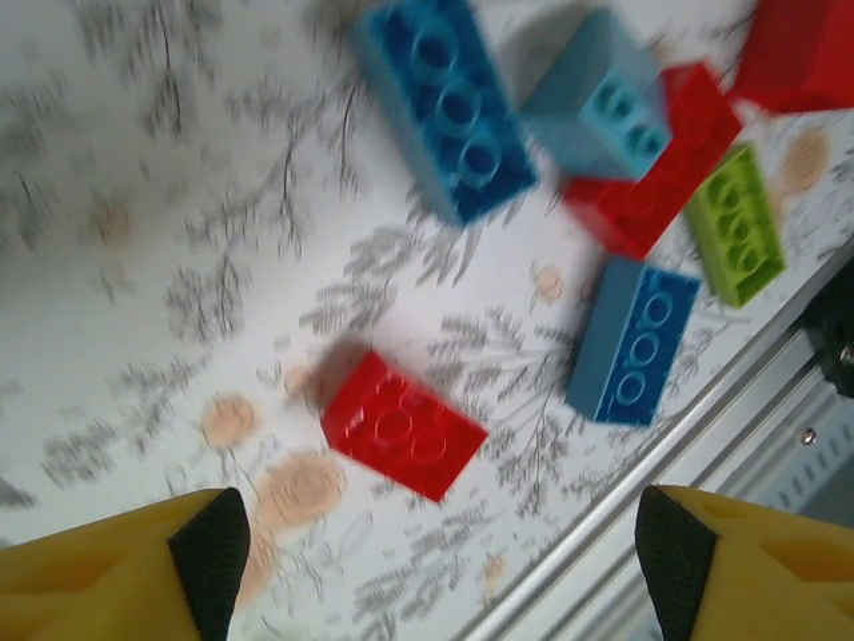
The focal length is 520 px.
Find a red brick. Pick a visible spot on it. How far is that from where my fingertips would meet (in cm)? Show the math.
Where the fingertips would meet: pixel (441, 511), depth ≈ 9.4 cm
Red brick: pixel (402, 425), depth ≈ 17.1 cm
Forward = object depth - fingertip depth = 17.1 - 9.4 = 7.7 cm
Right of the fingertips ≈ -1.1 cm
Down from the fingertips ≈ 0.0 cm
Total distance = √(forward² + right² + down²) = √(7.7² + (-1.1)² + 0.0²) = 7.8 cm
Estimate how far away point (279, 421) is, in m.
0.178
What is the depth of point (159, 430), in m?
0.164
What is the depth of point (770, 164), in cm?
22.8
